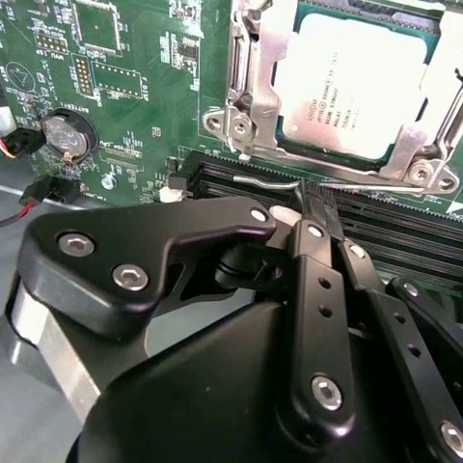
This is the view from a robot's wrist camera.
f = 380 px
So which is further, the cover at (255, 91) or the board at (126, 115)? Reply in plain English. As for the cover at (255, 91) and the board at (126, 115), the farther away is the board.
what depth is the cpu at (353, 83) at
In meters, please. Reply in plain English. From the lens, the cpu at (353, 83) is about 0.121 m away.
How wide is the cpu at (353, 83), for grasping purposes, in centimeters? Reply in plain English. For the cpu at (353, 83), the width is 4.5 cm.
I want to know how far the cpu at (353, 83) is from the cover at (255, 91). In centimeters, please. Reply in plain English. From the cpu at (353, 83) to the cover at (255, 91) it is 3.4 cm.
